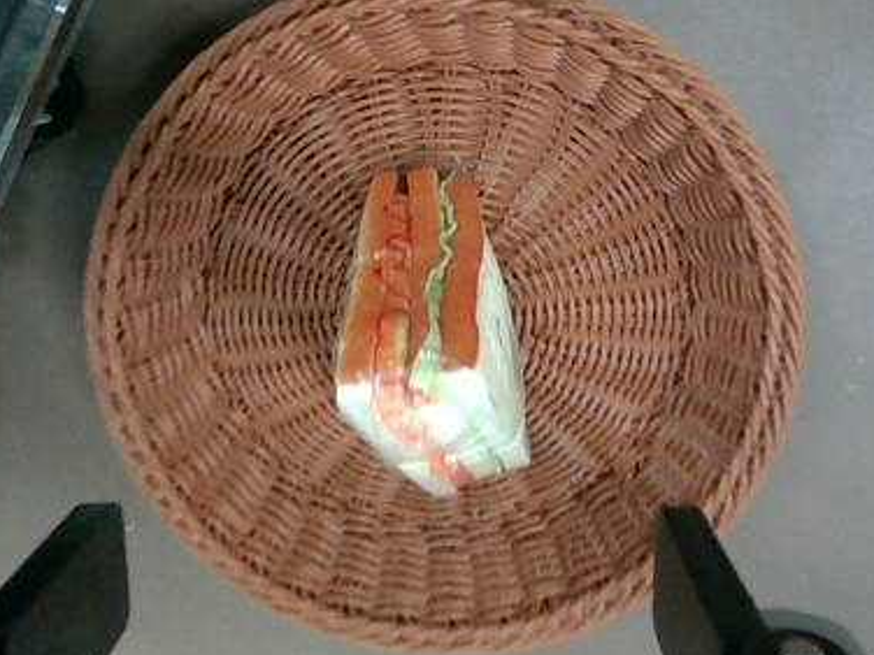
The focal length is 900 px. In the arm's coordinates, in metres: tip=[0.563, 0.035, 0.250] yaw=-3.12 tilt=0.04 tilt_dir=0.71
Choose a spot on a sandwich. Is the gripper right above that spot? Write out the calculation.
Sandwich: at (433, 333)
Spot straight below the gripper: (440, 303)
Error right in the picture ≈ -0.002 m
Error up in the picture ≈ -0.008 m
Picture right, in the arm's axes = (cos(yaw), sin(yaw)) = (cos(-3.12), sin(-3.12)) = (-1.000, -0.022)
Picture up, in the arm's axes = (-sin(yaw), cos(yaw)) = (0.022, -1.000)
Move = error right × picture right + error up × picture up = -0.002 × (-1.000, -0.022) + (-0.008) × (0.022, -1.000) = (0.002, 0.008) m
Target = tip + move = (0.563, 0.035) + (0.002, 0.008) = (0.565, 0.043) m
Length of the move = √(0.002² + 0.008²) = 0.008 m
Lined up (within 0.02 m)? 0.008 < 0.02, so yes
